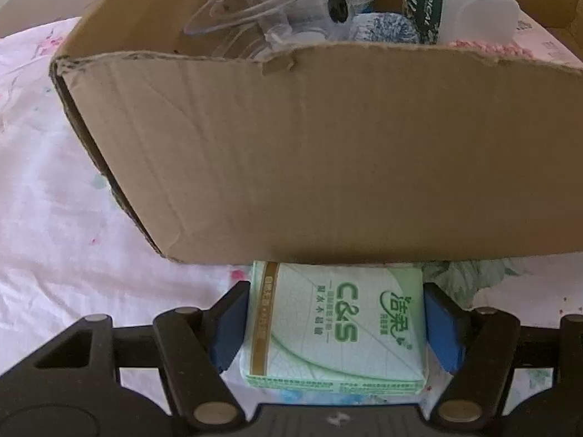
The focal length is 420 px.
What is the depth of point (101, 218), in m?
0.183
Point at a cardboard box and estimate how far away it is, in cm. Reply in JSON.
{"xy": [331, 153], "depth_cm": 11.0}
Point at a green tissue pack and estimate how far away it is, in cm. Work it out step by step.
Position in the image: (322, 327)
Opposite edges: (247, 325), (425, 332)
Size in the image = sqrt((425 - 247)^2 + (332 - 325)^2) = 178 px
True size: about 6.0 cm
Distance = focal length * true size / size in the image = 420 * 6.0 / 178 = 14.2 cm
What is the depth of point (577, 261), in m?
0.171
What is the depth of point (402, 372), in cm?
12.4
